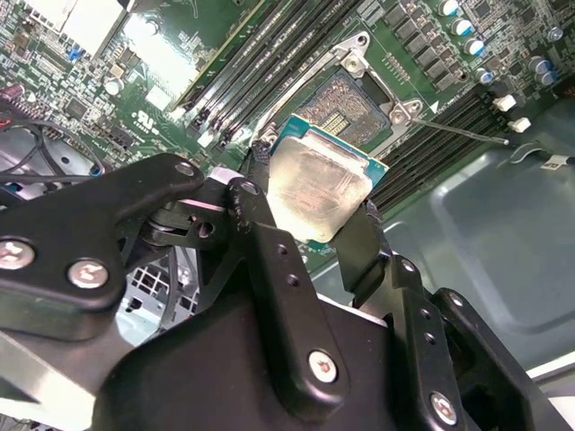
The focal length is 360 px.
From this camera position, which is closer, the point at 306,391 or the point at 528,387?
the point at 306,391

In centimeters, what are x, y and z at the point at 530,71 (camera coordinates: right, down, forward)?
(15.1, -8.8, 21.8)

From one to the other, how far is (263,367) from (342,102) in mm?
197

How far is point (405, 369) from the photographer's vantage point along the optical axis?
0.075 meters

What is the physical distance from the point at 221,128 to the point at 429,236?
0.160m

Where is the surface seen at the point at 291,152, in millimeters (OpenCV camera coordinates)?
(2, -23, 136)

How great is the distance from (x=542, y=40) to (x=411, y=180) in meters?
0.111

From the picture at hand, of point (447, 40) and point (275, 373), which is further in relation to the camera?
point (447, 40)

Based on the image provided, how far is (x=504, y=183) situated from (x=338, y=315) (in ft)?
0.646

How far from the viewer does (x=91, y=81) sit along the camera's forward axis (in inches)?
8.90

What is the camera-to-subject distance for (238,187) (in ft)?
0.365

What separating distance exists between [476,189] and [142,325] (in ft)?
0.807

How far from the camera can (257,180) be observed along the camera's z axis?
124 mm

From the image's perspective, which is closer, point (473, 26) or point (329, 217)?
point (329, 217)

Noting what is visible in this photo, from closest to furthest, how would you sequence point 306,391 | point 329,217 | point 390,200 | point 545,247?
point 306,391 → point 329,217 → point 545,247 → point 390,200

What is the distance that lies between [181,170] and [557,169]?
215mm

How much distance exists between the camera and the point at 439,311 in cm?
10.9

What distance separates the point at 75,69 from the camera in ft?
0.729

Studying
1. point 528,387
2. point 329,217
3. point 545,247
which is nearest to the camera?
point 528,387

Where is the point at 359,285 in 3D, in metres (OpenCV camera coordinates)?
(0.027, 0.026, 0.129)

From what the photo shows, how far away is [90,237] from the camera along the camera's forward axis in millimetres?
67

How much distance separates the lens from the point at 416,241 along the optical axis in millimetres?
252

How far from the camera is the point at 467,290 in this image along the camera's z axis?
0.200 meters
